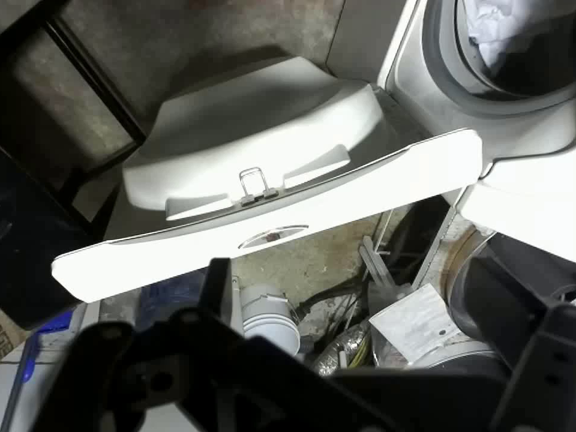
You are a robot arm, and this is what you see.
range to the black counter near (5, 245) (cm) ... 72.2
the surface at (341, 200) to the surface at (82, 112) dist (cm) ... 99.6
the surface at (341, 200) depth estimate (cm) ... 52.8
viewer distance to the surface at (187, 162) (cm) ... 56.5
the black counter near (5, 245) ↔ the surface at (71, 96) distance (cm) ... 62.8
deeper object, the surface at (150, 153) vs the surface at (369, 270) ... surface at (369, 270)
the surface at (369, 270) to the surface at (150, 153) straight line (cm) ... 109.9
